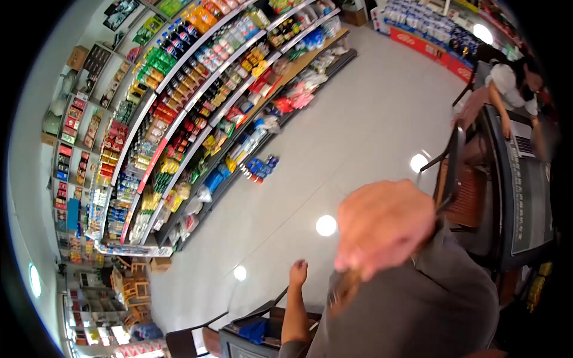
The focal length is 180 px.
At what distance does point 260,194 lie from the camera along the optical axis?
181.3cm

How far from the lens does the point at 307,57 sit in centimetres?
146.0

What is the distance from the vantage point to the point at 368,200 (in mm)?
139

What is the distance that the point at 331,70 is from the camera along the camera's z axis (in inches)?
65.80

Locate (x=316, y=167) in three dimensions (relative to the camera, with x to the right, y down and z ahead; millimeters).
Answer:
(329, -187, 1944)

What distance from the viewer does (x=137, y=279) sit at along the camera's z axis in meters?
2.095

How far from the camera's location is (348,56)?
5.317 ft

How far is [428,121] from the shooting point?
1.434 m

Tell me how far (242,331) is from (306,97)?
188.2cm

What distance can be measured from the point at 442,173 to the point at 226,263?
222.4 centimetres

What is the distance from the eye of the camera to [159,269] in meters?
2.006

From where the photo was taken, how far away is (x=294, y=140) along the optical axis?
1.874 metres

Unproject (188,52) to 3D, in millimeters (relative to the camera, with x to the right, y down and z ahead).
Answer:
(-633, -860, 834)

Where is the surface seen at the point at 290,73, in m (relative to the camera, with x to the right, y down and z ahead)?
(0.041, -1.060, 1.508)
